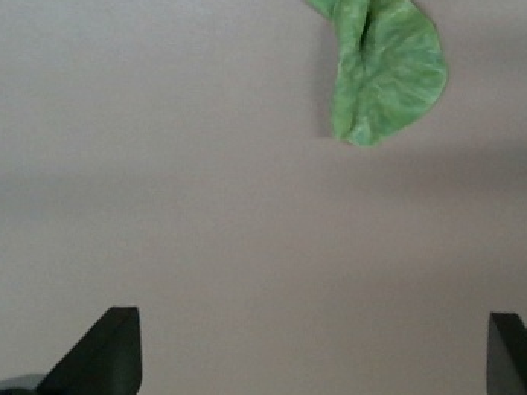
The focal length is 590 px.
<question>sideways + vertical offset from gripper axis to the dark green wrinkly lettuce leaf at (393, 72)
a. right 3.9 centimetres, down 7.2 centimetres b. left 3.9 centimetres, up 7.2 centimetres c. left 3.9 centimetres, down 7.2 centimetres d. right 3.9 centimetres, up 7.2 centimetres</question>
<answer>d.</answer>
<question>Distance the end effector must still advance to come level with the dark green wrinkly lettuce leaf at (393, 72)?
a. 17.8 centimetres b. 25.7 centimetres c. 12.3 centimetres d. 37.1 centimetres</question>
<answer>b.</answer>
